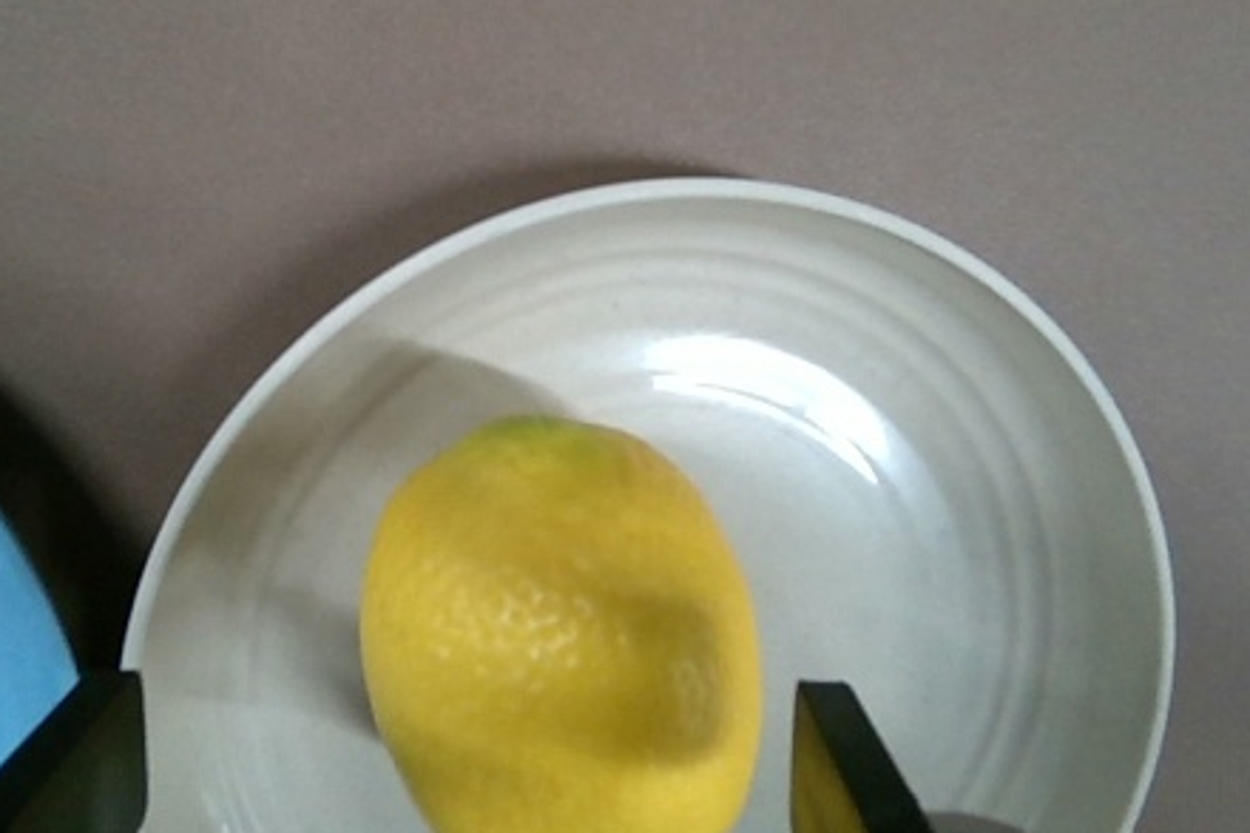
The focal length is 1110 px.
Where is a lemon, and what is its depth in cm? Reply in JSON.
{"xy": [561, 632], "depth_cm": 14.8}
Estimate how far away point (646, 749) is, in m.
0.148
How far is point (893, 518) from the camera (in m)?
0.210
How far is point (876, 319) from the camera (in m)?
0.200
